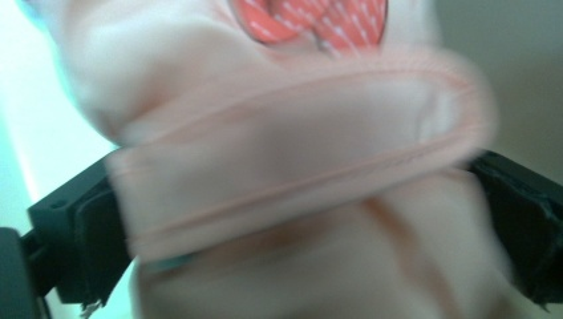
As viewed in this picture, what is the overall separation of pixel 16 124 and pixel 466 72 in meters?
0.23

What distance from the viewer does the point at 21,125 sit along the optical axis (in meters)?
0.15

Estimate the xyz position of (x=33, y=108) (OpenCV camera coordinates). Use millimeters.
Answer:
(-132, -27, 153)

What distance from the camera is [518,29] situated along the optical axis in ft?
0.48

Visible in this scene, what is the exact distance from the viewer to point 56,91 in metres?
0.15

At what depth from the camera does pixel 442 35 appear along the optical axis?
0.460 ft

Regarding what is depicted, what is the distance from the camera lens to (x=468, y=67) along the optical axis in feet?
0.47

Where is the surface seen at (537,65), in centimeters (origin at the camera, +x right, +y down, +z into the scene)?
(13.0, -4.8, 14.5)

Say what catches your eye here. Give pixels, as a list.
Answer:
- pink cloth (299,165)

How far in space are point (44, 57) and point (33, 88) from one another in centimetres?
1.7

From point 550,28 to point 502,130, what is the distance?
57 millimetres

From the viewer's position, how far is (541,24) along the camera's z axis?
145 mm

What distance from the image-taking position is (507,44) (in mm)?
145

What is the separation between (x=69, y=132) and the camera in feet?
0.50

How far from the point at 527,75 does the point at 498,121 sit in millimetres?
28
